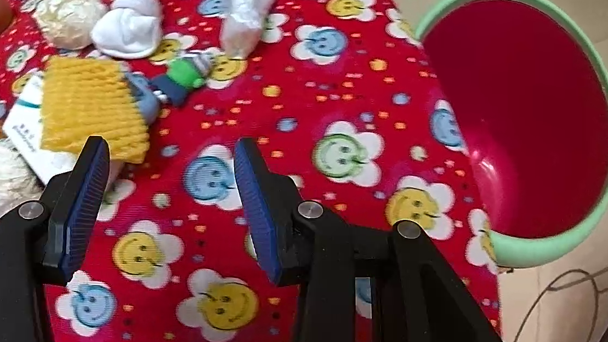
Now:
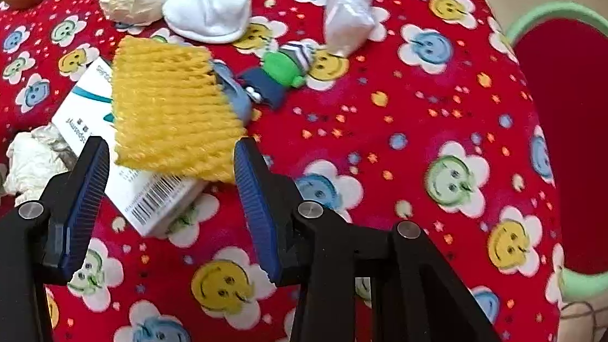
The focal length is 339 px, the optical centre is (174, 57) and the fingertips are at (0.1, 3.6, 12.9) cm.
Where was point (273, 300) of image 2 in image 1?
[180, 263]
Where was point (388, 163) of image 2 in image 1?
[278, 144]
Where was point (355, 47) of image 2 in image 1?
[250, 49]
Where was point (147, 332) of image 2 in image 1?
[81, 297]
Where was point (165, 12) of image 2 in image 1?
[92, 36]
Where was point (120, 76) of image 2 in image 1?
[46, 87]
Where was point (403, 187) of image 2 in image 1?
[292, 164]
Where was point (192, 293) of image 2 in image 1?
[114, 261]
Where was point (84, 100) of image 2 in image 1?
[27, 110]
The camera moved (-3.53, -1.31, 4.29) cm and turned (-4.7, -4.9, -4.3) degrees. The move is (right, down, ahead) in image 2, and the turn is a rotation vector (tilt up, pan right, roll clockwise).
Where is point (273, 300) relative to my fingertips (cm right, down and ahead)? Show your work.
In image 1: (180, 263)
Lens distortion: too large to triangulate
Estimated depth ≈ 11.7 cm
Right of the camera ≈ 4.4 cm
Down from the camera ≈ 10.8 cm
From the fingertips = (right, down, depth) - fingertips = (4.4, 10.8, 11.7) - (0.1, 3.6, 12.9) = (4.3, 7.2, -1.2) cm
Would closing now pinch that exact spot? no
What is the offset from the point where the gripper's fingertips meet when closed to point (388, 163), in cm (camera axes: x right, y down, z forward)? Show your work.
In image 1: (278, 144)
Lens distortion: too large to triangulate
Estimated depth ≈ 13.7 cm
Right of the camera ≈ 10.6 cm
Down from the camera ≈ 5.2 cm
From the fingertips = (right, down, depth) - fingertips = (10.6, 5.2, 13.7) - (0.1, 3.6, 12.9) = (10.5, 1.6, 0.8) cm
Would closing now pinch that exact spot? no
